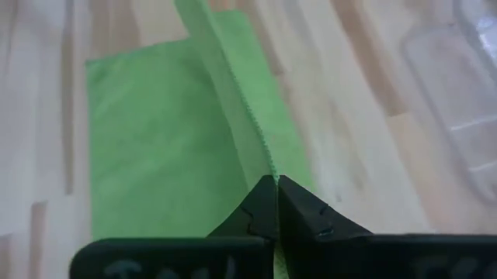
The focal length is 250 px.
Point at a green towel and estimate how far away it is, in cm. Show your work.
Location: (194, 134)
Edge pixels: (90, 160), (275, 83)
Apparent span = √((275 - 90)² + (160 - 83)²) = 200 px
Physical span ≈ 23.2 cm
Depth = focal length · physical span / apparent span = 250 · 23.2 / 200 = 29.0 cm
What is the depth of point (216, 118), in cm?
29.6
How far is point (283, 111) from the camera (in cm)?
29.5
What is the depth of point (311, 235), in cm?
6.2
